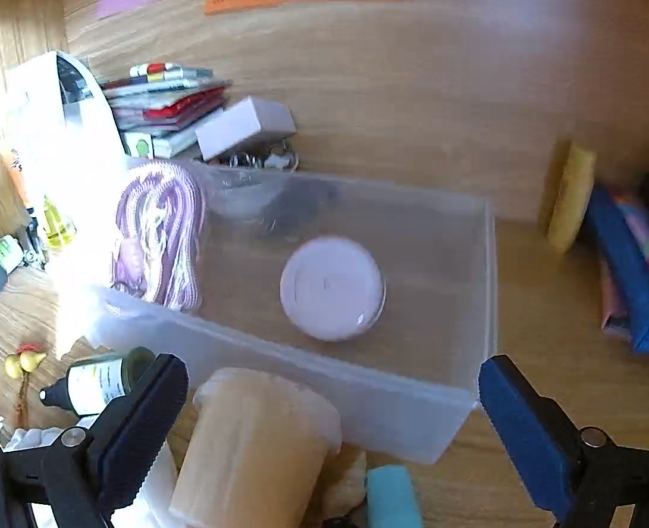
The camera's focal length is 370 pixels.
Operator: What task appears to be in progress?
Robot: The gripper appears to be placing items into the clear bin or picking them out of it.
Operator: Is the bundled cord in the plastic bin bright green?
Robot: No, it is purple and white.
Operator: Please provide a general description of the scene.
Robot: The photo looks down on a wooden surface where a clear plastic bin holds a bundle of cord and a round, pale pink object. Various items surround the bin, including a small dark bottle, a beige cylindrical object and a stack of thin cases or booklets. The two dark jaws of a gripper extend into the lower part of the view.
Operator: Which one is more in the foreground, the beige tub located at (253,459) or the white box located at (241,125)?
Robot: The beige tub, it seems.
